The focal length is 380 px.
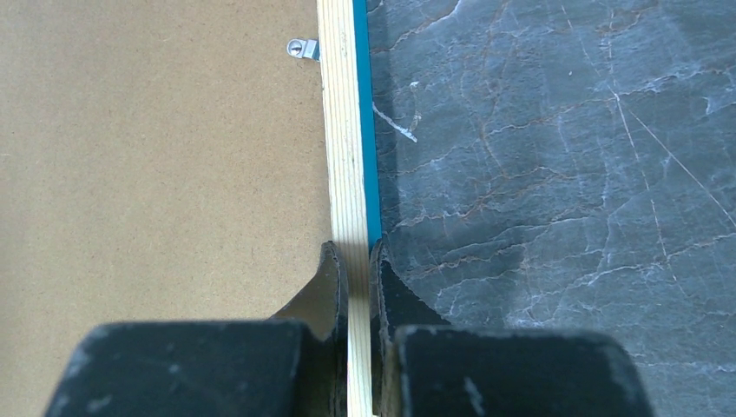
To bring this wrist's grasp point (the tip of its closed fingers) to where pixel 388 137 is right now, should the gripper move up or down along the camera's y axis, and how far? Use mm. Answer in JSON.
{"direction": "up", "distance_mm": 47}

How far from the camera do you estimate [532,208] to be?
0.14m

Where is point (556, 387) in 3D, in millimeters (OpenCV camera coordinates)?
(16, 15, 31)

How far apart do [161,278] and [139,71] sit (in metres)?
0.10

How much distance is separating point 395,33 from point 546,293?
121 millimetres

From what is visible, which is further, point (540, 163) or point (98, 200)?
point (98, 200)

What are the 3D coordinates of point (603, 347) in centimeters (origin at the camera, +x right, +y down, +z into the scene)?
(2.1, 1.2, 3.3)

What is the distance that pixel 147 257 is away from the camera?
7.48 inches

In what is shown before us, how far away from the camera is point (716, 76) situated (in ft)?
0.42

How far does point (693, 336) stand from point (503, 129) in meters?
0.10

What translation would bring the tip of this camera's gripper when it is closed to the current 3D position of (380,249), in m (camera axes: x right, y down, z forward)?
(0.007, -0.003, -0.017)

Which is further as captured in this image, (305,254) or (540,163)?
(305,254)

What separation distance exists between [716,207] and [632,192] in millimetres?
25

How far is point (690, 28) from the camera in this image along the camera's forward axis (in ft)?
0.42

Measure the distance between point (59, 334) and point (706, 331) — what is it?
0.970 feet

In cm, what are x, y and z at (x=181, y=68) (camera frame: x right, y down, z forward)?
(-8.8, -6.8, 17.9)

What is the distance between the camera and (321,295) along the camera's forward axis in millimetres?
91

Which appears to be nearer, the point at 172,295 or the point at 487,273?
the point at 487,273

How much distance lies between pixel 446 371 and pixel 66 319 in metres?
0.24

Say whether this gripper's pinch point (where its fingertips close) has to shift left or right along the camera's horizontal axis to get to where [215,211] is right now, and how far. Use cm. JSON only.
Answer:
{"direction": "left", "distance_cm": 7.0}

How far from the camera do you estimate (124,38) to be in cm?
18.9

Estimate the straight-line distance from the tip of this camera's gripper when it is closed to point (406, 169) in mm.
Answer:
39

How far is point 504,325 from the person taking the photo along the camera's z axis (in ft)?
0.48

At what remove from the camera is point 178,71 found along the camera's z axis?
0.18 metres

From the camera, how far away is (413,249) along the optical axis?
156mm
